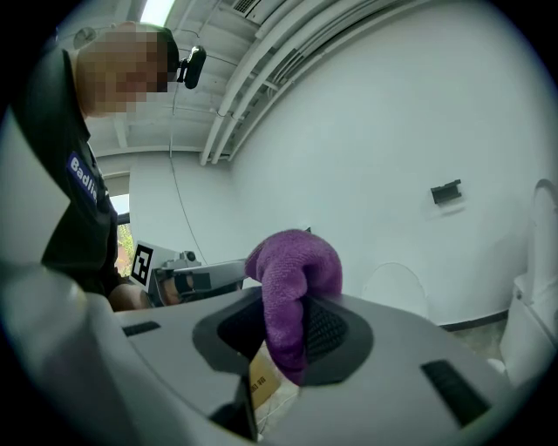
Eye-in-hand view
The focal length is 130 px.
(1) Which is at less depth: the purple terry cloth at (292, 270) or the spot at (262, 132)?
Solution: The purple terry cloth at (292, 270)
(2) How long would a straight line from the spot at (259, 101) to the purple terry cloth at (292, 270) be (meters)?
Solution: Approximately 2.122 m
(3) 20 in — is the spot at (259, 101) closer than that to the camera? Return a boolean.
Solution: False
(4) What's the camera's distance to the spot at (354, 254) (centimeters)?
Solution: Approximately 93.8 cm
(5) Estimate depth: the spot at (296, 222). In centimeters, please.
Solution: Approximately 129.0 cm
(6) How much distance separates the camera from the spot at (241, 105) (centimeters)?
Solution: Approximately 108.0 cm
